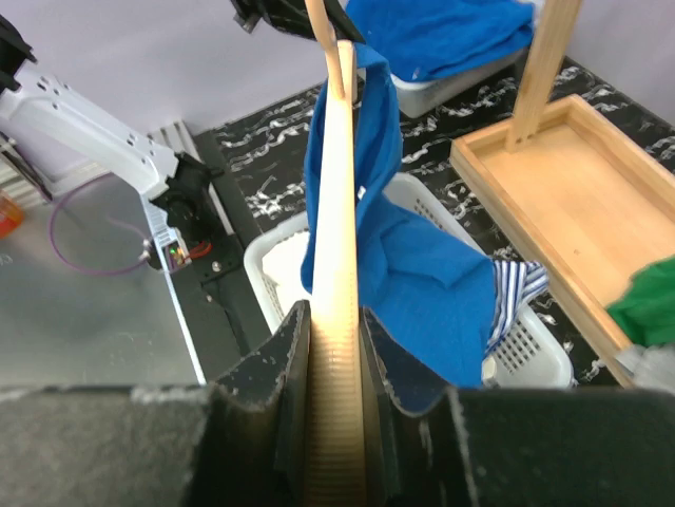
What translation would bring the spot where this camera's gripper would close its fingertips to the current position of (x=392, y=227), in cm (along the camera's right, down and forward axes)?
(6.1, -5.4, 32.8)

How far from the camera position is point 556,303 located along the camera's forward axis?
56.5cm

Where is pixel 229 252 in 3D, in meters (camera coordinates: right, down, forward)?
(-0.182, -0.008, 0.670)

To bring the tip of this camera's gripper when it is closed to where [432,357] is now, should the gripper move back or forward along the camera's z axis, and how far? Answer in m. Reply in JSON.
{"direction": "forward", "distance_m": 0.284}

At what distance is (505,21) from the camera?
718mm

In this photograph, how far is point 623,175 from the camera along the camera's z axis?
648 millimetres

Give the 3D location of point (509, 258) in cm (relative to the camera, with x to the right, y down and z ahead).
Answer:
(24.9, 0.0, 61.0)

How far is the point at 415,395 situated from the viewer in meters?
0.07

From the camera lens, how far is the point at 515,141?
26.98 inches

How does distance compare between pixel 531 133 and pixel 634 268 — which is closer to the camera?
pixel 634 268

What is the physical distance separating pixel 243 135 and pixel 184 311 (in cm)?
38.2

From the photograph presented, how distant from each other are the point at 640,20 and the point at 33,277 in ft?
3.63

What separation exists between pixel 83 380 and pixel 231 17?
66.2cm

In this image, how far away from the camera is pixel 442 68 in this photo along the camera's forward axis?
67.9 cm

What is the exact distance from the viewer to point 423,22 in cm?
73.9

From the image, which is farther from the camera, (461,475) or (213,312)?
(213,312)

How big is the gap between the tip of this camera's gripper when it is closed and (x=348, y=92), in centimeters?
9.4

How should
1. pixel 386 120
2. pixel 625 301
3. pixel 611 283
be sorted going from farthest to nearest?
pixel 611 283
pixel 625 301
pixel 386 120

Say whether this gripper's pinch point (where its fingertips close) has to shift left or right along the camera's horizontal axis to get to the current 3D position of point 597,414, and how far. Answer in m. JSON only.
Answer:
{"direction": "right", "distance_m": 0.022}

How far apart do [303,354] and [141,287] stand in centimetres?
64.6

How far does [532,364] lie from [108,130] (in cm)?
57.5

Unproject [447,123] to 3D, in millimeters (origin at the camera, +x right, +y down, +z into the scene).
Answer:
(198, -252, 770)

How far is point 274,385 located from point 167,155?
564 millimetres

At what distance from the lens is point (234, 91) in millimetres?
862

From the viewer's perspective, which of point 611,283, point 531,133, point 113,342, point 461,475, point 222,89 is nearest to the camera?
point 461,475

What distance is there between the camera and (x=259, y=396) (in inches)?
2.79

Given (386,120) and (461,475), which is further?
(386,120)
